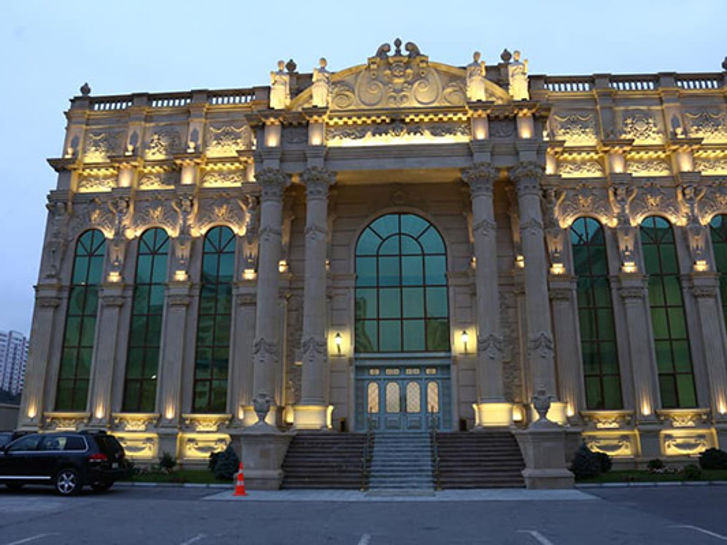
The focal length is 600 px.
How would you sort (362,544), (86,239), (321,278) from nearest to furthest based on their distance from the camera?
(362,544) < (321,278) < (86,239)

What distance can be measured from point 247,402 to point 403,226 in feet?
35.1

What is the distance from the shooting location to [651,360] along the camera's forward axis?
2500cm

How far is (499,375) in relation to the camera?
74.9 feet

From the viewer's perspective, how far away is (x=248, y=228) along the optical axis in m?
27.9

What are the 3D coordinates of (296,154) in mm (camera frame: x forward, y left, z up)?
(26198, 2914, 5149)

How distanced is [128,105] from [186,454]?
57.7 ft

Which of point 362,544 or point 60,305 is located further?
point 60,305

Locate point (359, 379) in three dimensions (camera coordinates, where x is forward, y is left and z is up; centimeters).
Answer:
(2659, 18, -475)

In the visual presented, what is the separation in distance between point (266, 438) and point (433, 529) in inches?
375

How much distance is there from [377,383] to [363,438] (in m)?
5.19

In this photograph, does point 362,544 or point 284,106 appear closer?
point 362,544

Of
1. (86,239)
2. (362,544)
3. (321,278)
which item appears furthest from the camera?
(86,239)

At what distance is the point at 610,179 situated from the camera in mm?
27003

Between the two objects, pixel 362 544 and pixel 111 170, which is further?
pixel 111 170

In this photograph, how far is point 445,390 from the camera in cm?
2614

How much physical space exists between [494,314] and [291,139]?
1164cm

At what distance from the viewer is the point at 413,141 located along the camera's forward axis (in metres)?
26.1

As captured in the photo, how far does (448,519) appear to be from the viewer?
11.9 m

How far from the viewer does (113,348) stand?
26.9 metres

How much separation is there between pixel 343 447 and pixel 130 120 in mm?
19782

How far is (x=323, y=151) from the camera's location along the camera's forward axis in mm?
25832

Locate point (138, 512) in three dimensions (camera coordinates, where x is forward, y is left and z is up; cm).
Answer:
(1300, 485, -518)
